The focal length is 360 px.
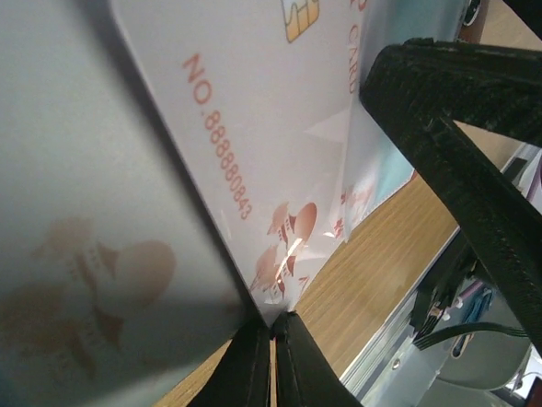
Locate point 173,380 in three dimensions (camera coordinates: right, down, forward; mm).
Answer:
(-19, 34, 70)

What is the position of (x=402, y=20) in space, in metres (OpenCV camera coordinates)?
(0.029, -0.040, 0.079)

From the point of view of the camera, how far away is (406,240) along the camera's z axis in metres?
0.183

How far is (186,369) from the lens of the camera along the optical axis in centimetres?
7.2

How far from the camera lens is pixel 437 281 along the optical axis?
9.96 inches

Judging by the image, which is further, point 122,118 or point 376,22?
point 376,22

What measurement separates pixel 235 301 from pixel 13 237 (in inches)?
1.74

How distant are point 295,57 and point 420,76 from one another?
0.028 meters

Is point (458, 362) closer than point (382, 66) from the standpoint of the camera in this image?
No

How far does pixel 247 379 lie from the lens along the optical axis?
6.1 centimetres

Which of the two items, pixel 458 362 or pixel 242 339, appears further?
pixel 458 362

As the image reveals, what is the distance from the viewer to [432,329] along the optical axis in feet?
0.923

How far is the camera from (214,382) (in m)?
0.060

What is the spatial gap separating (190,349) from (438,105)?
0.068 meters

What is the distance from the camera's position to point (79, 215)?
4.1 cm

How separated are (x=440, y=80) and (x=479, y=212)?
3.0 centimetres

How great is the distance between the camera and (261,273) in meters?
0.072
